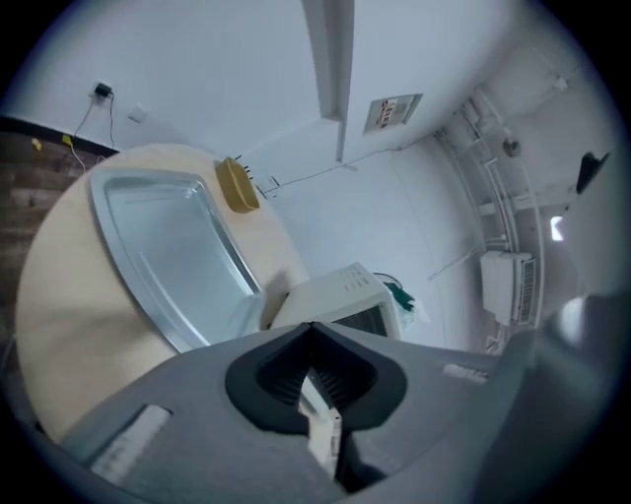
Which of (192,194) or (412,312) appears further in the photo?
(412,312)

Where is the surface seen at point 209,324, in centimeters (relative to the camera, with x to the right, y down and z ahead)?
(-15.1, 11.1, 18.0)

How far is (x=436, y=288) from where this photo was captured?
1.653m

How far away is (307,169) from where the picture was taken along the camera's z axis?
1.559 m

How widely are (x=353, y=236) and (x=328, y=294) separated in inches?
58.85

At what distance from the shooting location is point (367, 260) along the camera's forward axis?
173.4 cm

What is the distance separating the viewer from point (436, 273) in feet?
5.394

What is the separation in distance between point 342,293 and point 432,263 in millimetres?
2024

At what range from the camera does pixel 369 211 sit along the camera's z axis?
1.698 metres

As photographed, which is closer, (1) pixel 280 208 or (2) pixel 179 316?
(2) pixel 179 316

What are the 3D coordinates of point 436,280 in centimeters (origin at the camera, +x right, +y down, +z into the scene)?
(167.4, 41.6, 164.9)

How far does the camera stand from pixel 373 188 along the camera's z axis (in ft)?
5.495

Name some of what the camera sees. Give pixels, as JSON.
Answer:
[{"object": "tray", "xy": [168, 252]}]

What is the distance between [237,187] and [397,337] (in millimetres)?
508

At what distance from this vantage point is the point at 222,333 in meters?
0.193

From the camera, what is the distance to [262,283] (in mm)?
372

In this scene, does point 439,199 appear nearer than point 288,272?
No

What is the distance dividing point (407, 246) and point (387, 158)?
1.156 meters
